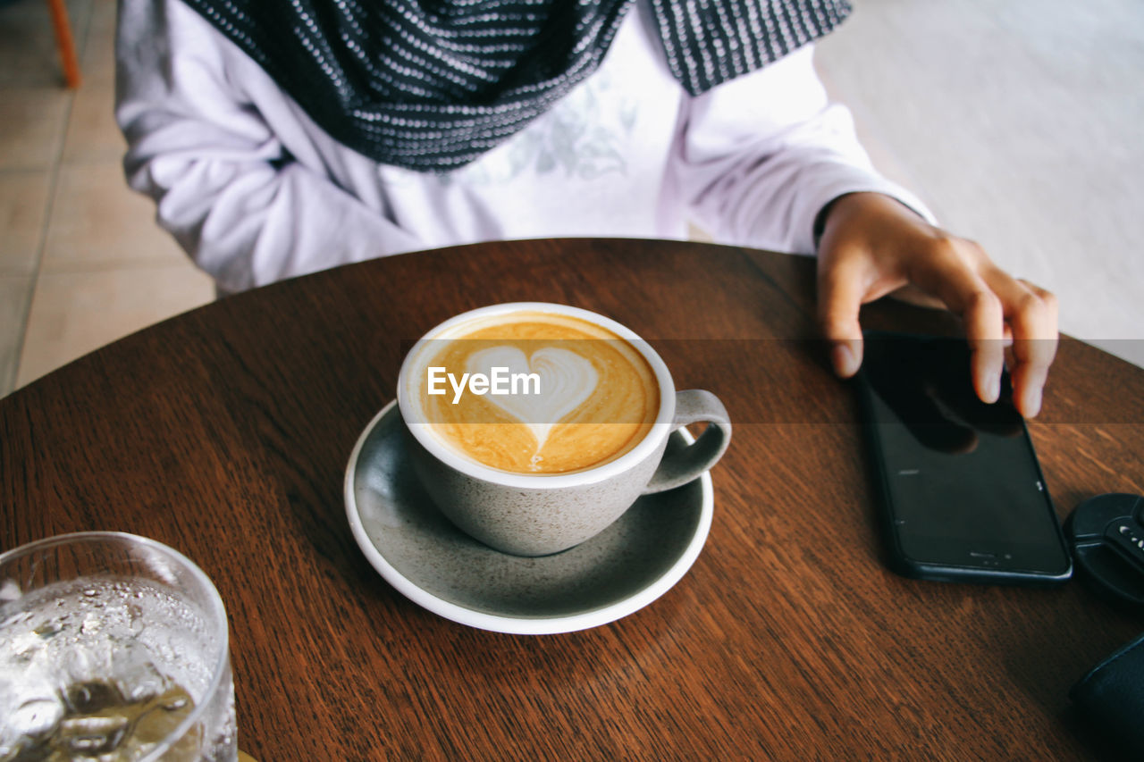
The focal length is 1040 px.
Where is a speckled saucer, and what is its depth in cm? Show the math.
Pixel: (517, 578)
Opposite edges: (349, 520), (685, 571)
Span in pixels = √((685 - 349)² + (571 - 520)²) = 340 px
True span ≈ 12.6 cm
Depth = focal length × true span / span in pixels = 1040 × 12.6 / 340 = 38.5 cm
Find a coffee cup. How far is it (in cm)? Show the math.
Pixel: (546, 423)
Opposite edges: (399, 410), (729, 439)
Span in pixels = √((729 - 399)² + (439 - 410)²) = 331 px
True span ≈ 12.1 cm
Depth = focal length × true span / span in pixels = 1040 × 12.1 / 331 = 38.0 cm
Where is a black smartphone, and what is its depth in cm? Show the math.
Pixel: (955, 469)
Opposite edges: (873, 332), (1020, 583)
Span in pixels = √((1020 - 873)² + (583 - 332)²) = 291 px
True span ≈ 12.6 cm
Depth = focal length × true span / span in pixels = 1040 × 12.6 / 291 = 45.0 cm
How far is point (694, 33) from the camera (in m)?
0.649
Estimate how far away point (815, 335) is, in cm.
52.0
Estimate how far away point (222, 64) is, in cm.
64.1
